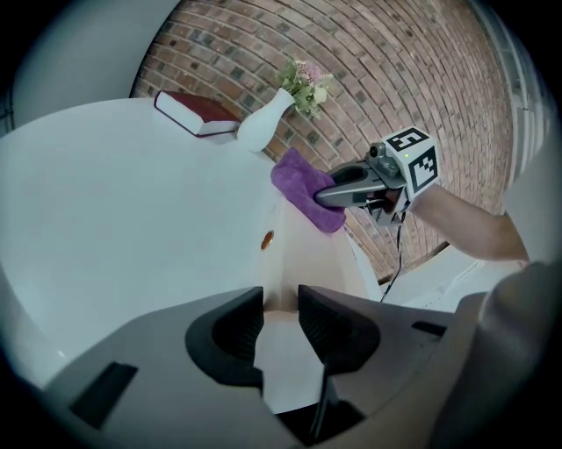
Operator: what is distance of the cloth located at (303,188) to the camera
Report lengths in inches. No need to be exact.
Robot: 8
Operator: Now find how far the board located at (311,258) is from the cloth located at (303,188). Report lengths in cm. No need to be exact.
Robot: 11
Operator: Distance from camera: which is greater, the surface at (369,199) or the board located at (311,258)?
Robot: surface at (369,199)
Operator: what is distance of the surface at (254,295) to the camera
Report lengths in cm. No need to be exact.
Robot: 9
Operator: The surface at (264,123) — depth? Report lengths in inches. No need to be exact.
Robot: 13
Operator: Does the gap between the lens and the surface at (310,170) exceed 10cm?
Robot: Yes
